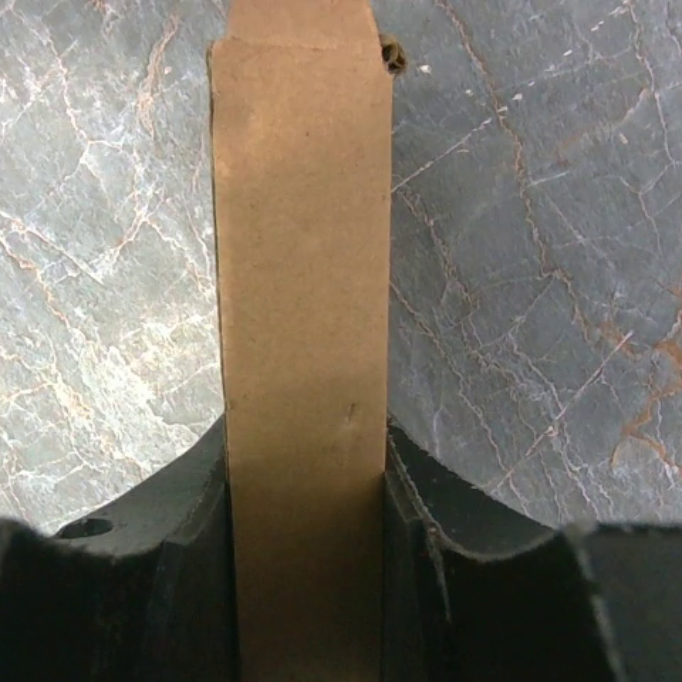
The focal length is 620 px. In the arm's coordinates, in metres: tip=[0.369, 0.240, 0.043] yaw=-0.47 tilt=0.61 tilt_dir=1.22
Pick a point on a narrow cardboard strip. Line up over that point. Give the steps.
Narrow cardboard strip: at (299, 78)
Where the gripper would land: (308, 411)
Error right in the picture ≈ 0.003 m
Error up in the picture ≈ 0.069 m
Picture right, in the arm's axes = (cos(yaw), sin(yaw)) = (cos(-0.47), sin(-0.47)) = (0.892, -0.453)
Picture up, in the arm's axes = (-sin(yaw), cos(yaw)) = (0.453, 0.892)
Move = error right · picture right + error up · picture up = 0.003 · (0.892, -0.453) + 0.069 · (0.453, 0.892) = (0.034, 0.060) m
New position = tip + move = (0.369, 0.240) + (0.034, 0.060) = (0.403, 0.300) m
Length of the move = √(0.034² + 0.060²) = 0.069 m
Lined up before moving (within 0.02 m)? 0.069 ≥ 0.02, so no
